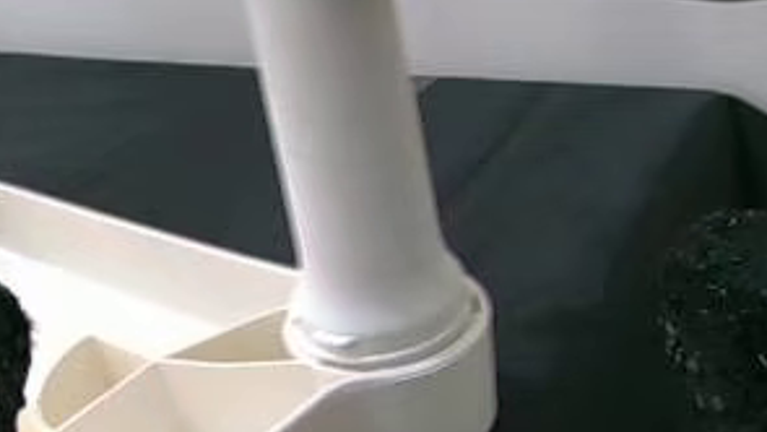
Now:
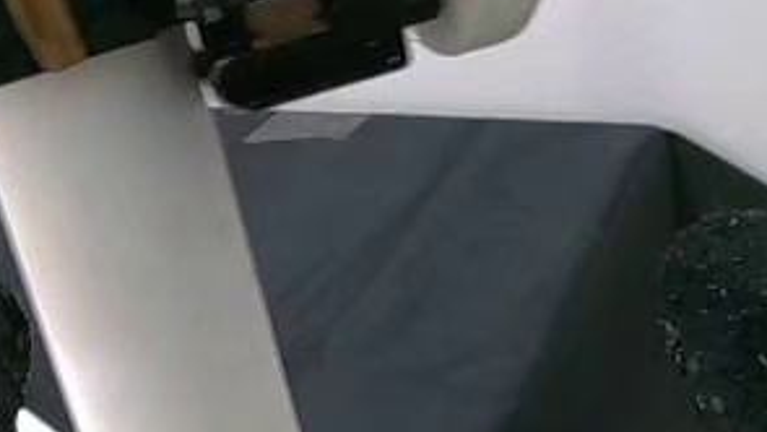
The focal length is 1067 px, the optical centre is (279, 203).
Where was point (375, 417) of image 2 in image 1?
hidden
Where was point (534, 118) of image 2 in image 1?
[596, 81]
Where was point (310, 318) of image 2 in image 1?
hidden
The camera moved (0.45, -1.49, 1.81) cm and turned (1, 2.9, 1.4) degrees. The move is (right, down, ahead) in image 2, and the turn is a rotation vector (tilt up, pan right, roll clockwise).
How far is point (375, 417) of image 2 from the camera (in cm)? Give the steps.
Same point in image 1: hidden, so can't triangulate
Depth ≈ 37.2 cm
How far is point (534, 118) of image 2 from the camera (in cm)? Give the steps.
Same point in image 1: (596, 81)
Lens distortion: small
Without the rotation = (596, 81) rotated by (-1, -2.9, -1.4) degrees = (535, 94)
Parallax in y = 94 - 118 = -24 px
Pixels from centre = 94 - 203 = -109 px
Depth = (focal length · move down - pixels from centre · move ahead) / parallax = (1067 · (-1.49) - (-109) · 1.81) / (-24) = (-1589.83 - (-197.29)) / (-24) = -1392.54 / (-24) = 58.0 cm
